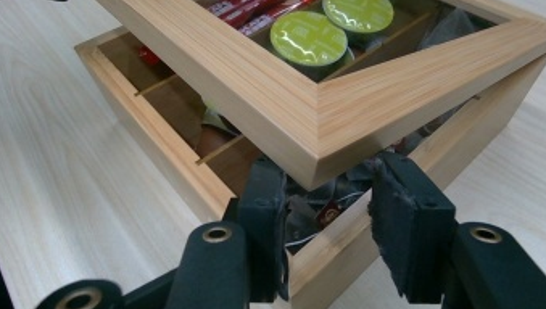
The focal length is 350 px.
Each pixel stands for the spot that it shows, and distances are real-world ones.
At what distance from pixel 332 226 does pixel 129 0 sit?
0.126 metres

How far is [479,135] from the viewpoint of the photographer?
0.676 feet

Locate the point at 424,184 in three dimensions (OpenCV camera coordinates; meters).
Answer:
(0.034, 0.007, 0.076)

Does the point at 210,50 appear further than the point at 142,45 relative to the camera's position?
No

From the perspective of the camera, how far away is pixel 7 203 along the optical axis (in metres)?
0.265

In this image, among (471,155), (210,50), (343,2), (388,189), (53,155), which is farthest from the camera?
(53,155)

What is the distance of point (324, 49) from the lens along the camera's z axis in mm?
234

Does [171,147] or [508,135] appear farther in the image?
[508,135]

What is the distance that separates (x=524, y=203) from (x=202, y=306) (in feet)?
0.824

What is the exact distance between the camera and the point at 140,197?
0.258 meters

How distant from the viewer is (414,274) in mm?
72

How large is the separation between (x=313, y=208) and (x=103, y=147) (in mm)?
191

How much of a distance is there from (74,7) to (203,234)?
0.477 m

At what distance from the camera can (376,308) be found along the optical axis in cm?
19.5

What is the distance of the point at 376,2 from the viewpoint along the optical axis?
0.849 ft

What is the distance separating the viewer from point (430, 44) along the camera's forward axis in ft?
0.751

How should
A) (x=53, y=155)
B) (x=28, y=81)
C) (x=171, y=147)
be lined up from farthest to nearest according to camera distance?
(x=28, y=81) → (x=53, y=155) → (x=171, y=147)

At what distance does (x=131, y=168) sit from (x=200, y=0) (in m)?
0.141

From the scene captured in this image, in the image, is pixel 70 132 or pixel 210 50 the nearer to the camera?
pixel 210 50

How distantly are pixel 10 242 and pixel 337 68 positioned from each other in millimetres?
248

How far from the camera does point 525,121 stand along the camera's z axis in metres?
0.269

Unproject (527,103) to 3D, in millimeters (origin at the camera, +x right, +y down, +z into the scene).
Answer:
(217, -43, 281)

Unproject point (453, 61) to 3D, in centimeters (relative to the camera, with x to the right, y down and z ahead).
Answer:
(7.8, -4.0, 14.6)
